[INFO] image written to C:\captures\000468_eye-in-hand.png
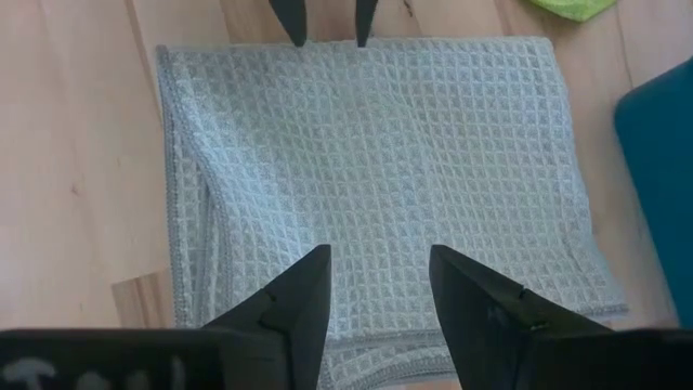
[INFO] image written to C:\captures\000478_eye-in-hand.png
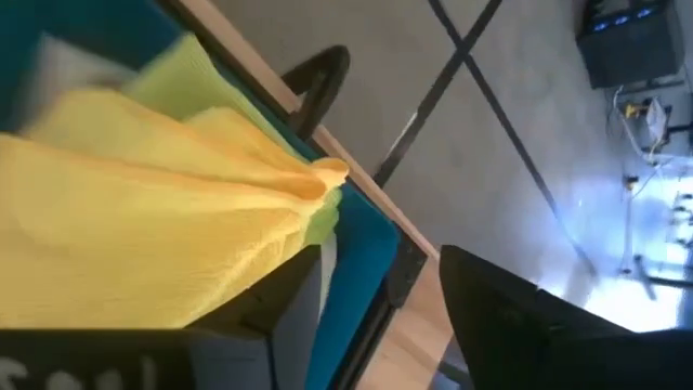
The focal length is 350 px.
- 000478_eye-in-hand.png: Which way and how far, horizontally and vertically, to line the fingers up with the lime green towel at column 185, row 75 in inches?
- left 3.7 inches, up 2.0 inches
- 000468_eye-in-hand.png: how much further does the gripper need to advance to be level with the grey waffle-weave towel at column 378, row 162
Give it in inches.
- 3.6 inches
